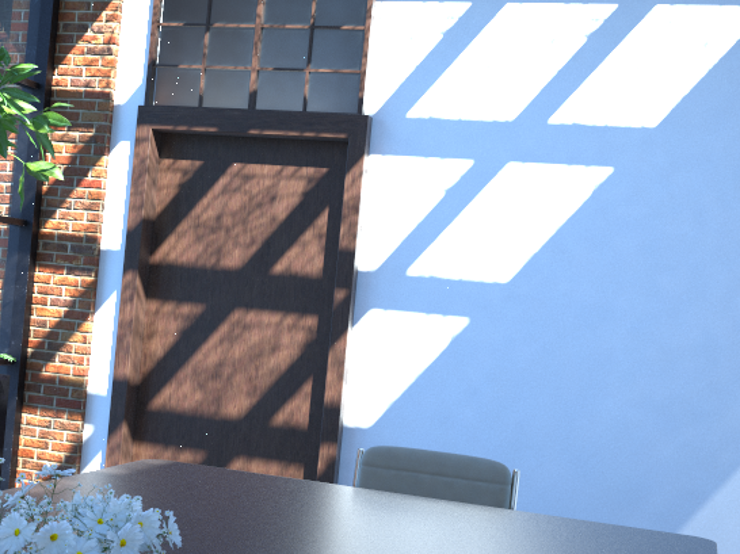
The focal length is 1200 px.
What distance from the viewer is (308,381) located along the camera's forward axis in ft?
22.3

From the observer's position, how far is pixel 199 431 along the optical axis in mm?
6942

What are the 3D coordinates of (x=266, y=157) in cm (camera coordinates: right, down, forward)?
(-60, -69, 692)

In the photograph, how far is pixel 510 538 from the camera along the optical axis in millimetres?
3189

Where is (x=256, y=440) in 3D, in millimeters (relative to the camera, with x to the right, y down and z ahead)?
(-651, 943, 6850)

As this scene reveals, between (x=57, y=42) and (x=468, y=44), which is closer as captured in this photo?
(x=468, y=44)

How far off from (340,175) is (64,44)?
1.90m

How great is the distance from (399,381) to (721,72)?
231 cm

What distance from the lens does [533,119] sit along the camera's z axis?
647 centimetres

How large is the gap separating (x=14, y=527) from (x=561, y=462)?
507 cm

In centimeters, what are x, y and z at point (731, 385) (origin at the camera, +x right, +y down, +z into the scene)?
(181, 55, 615)

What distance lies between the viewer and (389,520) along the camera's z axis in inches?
129

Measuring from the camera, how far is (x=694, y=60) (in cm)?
627

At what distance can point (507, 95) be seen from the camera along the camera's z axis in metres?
6.52

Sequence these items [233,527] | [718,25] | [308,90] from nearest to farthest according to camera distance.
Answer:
[233,527], [718,25], [308,90]

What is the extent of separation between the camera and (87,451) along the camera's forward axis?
7.06 m

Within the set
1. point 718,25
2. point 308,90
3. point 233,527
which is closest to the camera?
point 233,527

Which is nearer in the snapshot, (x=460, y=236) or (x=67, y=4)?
(x=460, y=236)

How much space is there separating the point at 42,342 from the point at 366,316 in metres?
2.01

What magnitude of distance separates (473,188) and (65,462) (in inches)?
114

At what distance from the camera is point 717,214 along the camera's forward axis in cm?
621

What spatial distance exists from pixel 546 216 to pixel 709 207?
2.67ft

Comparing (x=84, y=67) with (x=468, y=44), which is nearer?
(x=468, y=44)
